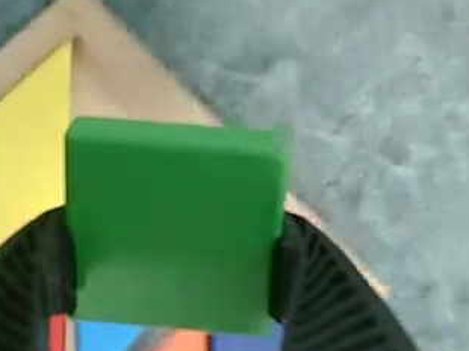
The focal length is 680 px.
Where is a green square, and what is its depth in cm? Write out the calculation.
Location: (173, 203)
Endpoints: (68, 217), (279, 234)
Size in pixels = √((279 - 68)² + (234 - 217)²) = 212 px
Real size ≈ 3.6 cm
Distance from the camera = focal length × real size / size in pixels = 680 × 3.6 / 212 = 11.5 cm
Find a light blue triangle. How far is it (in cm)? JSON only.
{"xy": [103, 342], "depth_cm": 17.6}
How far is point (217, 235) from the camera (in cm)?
11.5
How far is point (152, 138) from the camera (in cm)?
11.2
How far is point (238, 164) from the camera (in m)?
0.11
